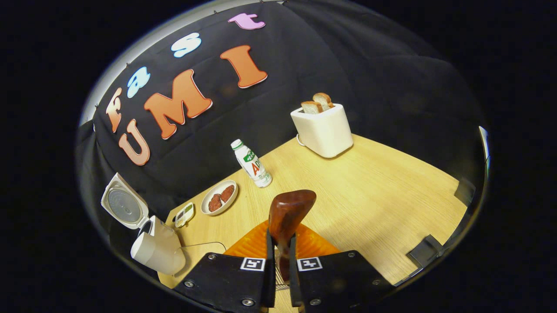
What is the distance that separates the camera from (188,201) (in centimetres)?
68.6

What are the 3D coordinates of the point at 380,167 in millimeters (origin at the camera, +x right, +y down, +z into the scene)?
(241, 21, 269)

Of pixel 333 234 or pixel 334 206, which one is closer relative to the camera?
pixel 333 234

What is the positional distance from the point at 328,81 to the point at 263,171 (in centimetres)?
70.5

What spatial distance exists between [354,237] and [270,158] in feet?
1.63

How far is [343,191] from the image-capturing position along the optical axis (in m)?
0.28

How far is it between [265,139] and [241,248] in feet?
2.29

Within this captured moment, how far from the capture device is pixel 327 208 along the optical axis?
263 millimetres

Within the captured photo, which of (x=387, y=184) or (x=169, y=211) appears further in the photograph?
(x=169, y=211)

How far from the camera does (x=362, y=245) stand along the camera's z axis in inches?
6.03

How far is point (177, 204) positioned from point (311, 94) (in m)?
1.26

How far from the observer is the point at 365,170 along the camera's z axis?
291mm

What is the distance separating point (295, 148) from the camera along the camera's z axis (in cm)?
58.2

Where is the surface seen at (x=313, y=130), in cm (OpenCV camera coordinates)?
(9.2, -9.0, 36.5)

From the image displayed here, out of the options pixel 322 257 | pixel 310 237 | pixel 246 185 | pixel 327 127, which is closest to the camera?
pixel 322 257

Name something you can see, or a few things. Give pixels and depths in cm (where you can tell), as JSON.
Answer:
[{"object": "wooden spoon", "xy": [287, 213], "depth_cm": 8.4}, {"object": "rice cooker", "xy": [154, 247]}, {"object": "toaster", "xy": [323, 128], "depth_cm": 34.1}, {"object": "plate", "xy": [219, 197], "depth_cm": 52.3}]

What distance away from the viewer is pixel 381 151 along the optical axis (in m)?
0.30

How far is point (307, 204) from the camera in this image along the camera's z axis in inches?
3.44
